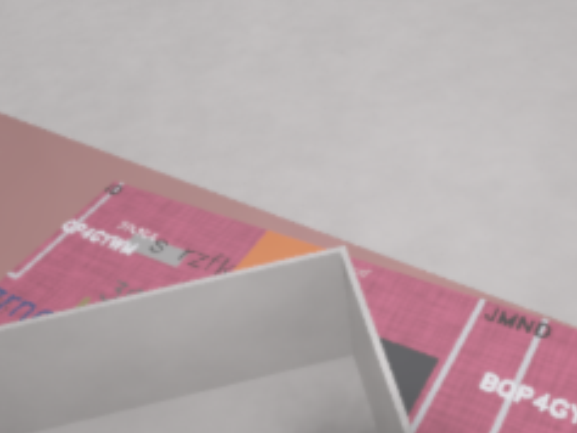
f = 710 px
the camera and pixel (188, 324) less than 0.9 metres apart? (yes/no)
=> yes
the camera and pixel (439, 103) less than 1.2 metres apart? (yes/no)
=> no
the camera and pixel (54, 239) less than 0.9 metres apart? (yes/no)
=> yes
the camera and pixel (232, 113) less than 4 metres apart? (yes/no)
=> yes
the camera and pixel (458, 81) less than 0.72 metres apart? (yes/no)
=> no
